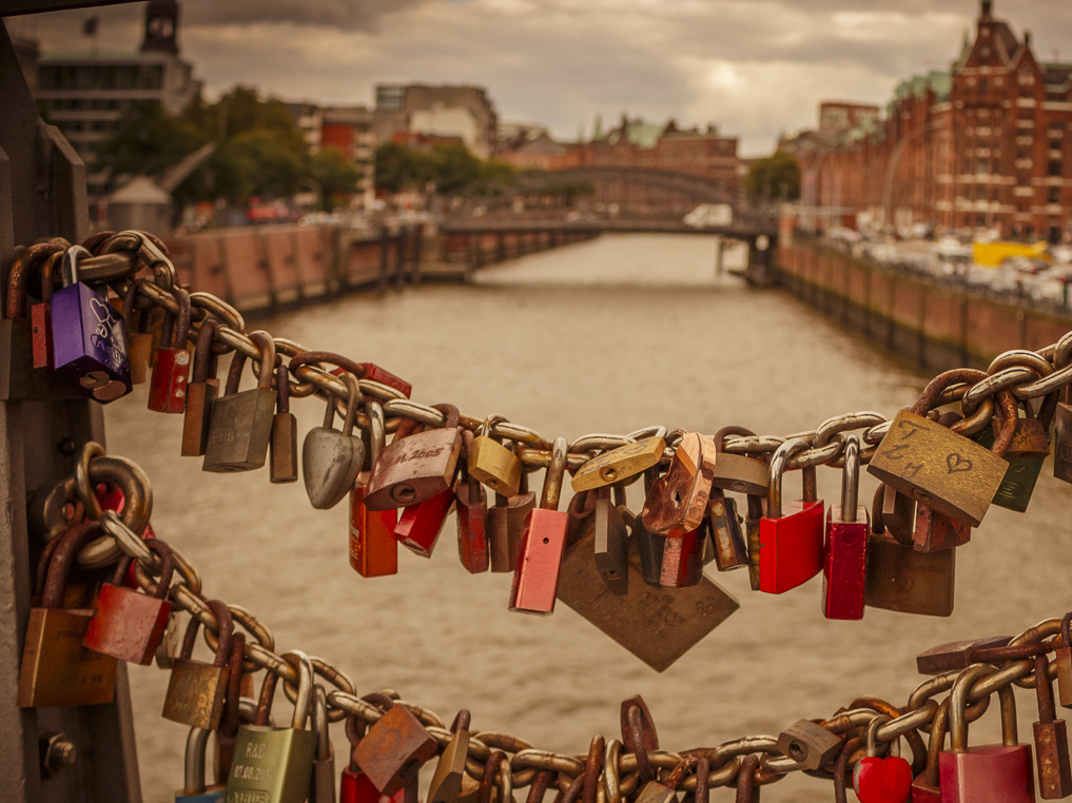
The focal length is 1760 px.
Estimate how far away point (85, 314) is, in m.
0.590
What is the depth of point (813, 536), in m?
0.602
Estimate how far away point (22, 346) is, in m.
0.599
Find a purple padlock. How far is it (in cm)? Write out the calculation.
Position in the image: (86, 336)
Opposite edges: (67, 248), (108, 402)
Apparent size = √((108 - 67)² + (402 - 248)²) = 159 px
Physical size ≈ 5.4 cm
Distance from the camera = focal length · physical size / apparent size = 1760 · 5.4 / 159 = 59.8 cm
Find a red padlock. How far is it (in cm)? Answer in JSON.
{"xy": [987, 782], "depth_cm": 58.9}
